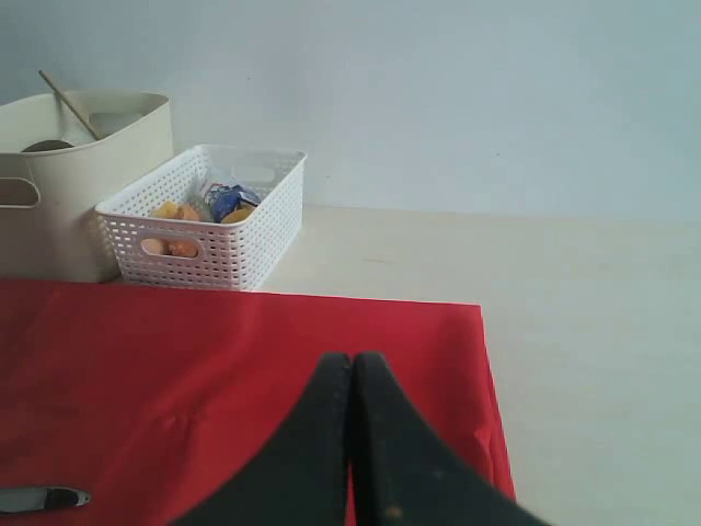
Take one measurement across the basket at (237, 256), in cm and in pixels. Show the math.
Actual span ≈ 22.3 cm
Edge pixels: (96, 209), (301, 223)
Apparent span = √((301 − 96)² + (223 − 209)²) = 205 px
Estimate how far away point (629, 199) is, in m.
0.66
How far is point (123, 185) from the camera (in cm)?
54.1
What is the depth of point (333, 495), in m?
0.07
